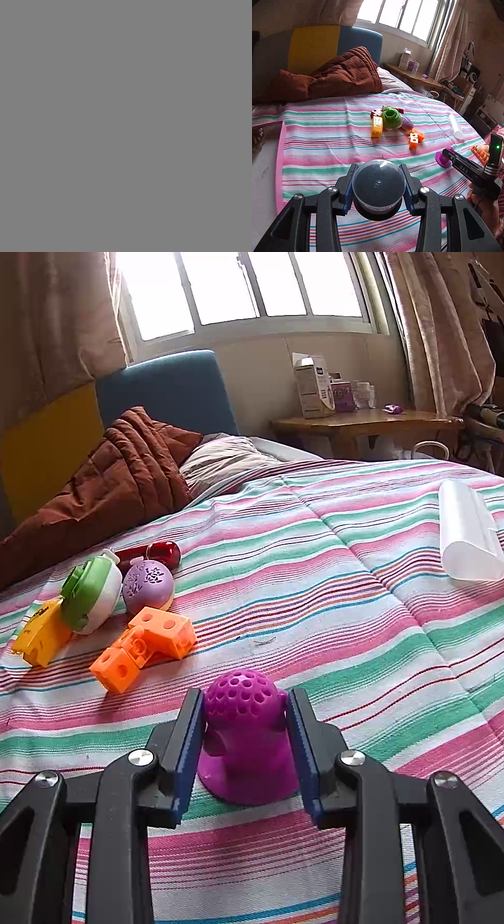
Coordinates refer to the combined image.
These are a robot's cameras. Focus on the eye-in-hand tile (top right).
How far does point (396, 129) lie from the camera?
1.108 ft

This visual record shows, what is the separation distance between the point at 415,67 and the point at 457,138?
1197mm

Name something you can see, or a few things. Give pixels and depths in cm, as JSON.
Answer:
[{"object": "purple toy", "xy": [443, 160], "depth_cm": 26.7}, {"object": "striped bedspread", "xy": [324, 147], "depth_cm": 22.5}, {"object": "brown quilt", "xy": [340, 75], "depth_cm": 38.9}]

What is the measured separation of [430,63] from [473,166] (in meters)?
1.756

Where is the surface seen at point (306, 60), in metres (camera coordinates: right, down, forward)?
(-0.514, -0.485, 0.655)

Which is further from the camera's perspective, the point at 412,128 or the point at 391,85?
the point at 391,85

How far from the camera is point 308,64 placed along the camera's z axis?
0.673 metres

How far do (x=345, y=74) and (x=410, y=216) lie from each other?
0.471 metres

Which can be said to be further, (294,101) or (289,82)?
(294,101)

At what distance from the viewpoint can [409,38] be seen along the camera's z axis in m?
1.183

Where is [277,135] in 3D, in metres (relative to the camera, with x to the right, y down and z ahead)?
(-0.229, 0.016, 0.199)

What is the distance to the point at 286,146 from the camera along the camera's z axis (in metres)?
0.190

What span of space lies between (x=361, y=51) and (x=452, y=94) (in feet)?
4.803

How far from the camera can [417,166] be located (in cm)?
24.4

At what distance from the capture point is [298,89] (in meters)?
0.304

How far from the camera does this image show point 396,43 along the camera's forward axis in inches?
45.05

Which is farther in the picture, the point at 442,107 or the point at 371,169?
the point at 442,107

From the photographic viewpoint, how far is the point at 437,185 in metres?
0.211
